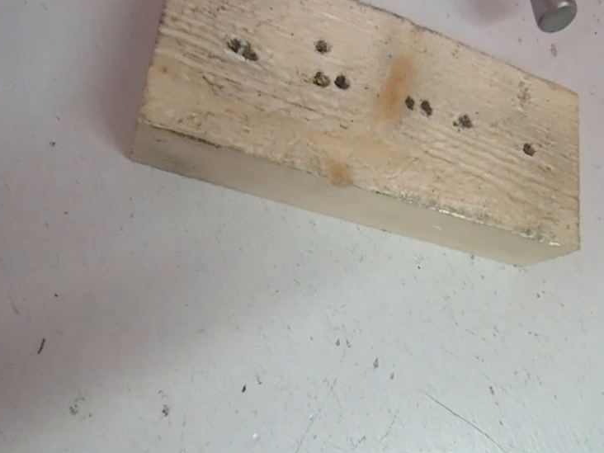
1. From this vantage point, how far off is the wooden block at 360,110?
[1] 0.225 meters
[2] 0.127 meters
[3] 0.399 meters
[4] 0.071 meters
[1]
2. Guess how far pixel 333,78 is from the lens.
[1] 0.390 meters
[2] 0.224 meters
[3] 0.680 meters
[2]
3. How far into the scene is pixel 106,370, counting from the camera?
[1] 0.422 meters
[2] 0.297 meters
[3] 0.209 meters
[3]
